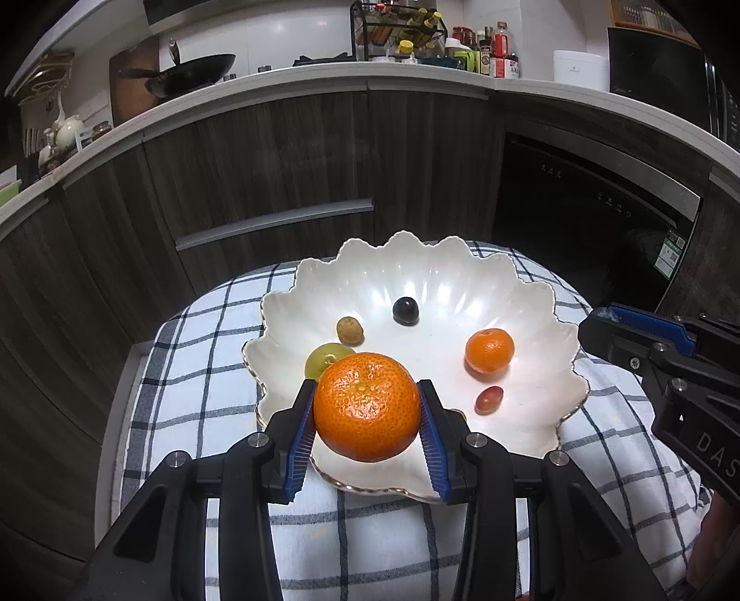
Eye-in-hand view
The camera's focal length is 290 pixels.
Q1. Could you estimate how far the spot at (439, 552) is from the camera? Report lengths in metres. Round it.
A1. 0.14 metres

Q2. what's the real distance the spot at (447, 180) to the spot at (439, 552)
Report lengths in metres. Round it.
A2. 0.86 metres

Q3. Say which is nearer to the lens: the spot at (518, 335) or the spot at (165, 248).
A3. the spot at (518, 335)

